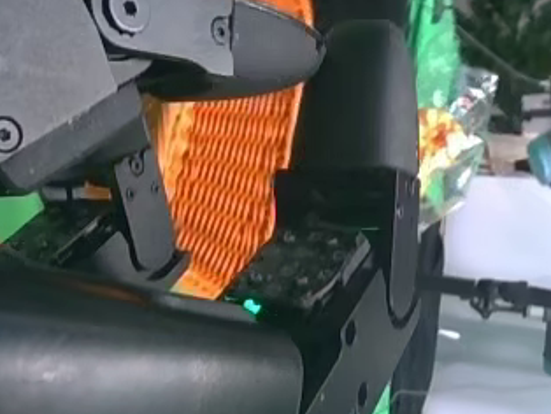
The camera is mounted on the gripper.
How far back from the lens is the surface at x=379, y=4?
106.6 cm

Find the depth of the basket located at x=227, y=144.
56.1 cm

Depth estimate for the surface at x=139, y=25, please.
11.1 cm

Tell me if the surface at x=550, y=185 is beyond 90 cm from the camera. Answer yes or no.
yes

